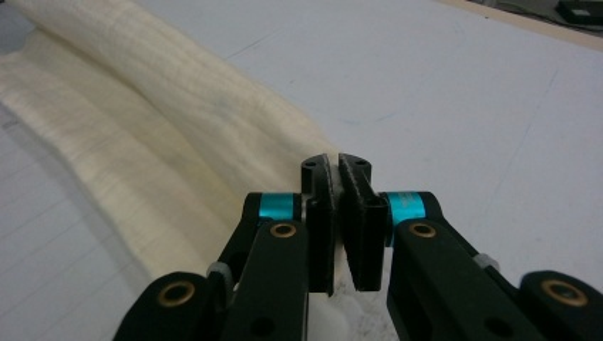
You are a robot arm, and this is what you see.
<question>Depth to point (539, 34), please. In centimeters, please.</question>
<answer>About 26.5 cm</answer>
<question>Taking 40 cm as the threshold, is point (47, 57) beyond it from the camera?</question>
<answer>No</answer>
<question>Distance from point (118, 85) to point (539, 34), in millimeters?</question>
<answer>About 343 mm</answer>
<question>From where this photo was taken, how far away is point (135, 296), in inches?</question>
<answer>About 5.2 in</answer>
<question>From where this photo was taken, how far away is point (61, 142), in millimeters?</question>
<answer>About 185 mm</answer>
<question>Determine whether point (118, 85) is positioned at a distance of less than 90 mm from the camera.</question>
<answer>No</answer>
